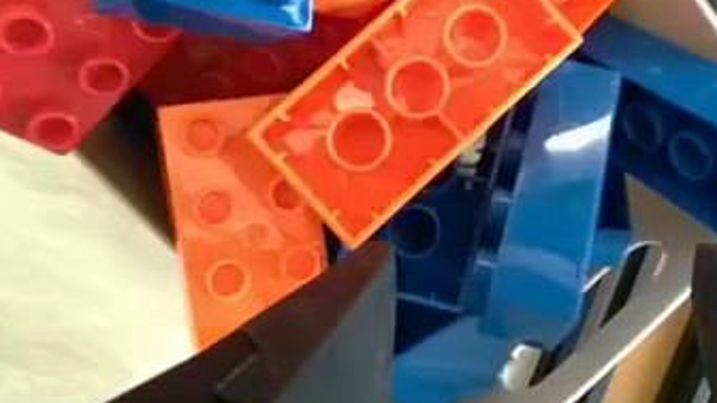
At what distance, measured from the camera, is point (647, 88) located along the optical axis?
0.162 metres

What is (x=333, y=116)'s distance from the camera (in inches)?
5.54

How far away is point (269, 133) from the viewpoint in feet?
0.464

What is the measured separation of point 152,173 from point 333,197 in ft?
0.214

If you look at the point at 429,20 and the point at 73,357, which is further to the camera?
the point at 73,357

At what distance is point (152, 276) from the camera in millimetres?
240

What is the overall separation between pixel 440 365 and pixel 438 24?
8.4cm

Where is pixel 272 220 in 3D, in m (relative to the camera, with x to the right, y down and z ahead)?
(-0.018, 0.004, 0.154)

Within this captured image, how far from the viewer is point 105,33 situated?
0.146m

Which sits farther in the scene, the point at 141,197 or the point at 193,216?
the point at 141,197

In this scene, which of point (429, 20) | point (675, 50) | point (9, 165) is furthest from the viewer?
point (9, 165)

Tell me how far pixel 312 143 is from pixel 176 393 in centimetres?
8.1

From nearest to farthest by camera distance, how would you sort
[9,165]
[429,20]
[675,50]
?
[429,20], [675,50], [9,165]

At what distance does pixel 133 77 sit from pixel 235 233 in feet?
0.128

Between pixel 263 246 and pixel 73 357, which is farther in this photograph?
pixel 73 357

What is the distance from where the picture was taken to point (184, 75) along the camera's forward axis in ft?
0.549

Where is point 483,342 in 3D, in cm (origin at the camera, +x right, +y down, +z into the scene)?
(3.1, 3.4, 16.9)

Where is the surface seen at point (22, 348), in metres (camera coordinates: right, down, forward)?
(-0.105, 0.046, 0.241)

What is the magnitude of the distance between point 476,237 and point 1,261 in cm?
15.6

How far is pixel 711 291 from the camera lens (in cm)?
9.3

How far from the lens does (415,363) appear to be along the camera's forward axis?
0.172 m

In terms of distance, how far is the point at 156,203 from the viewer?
18.1 centimetres

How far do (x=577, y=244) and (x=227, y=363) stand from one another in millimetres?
100
